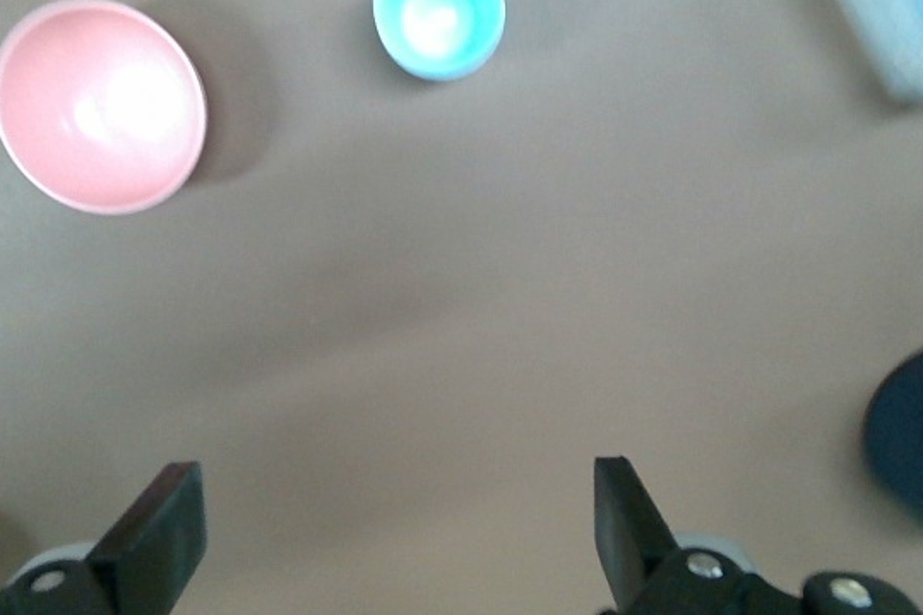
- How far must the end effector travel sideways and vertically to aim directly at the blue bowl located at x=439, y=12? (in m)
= 0.009 right and 0.173 up
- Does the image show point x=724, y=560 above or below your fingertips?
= below
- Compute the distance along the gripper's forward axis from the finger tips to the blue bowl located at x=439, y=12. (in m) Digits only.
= 0.325
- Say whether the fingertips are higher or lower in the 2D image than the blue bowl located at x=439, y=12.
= lower
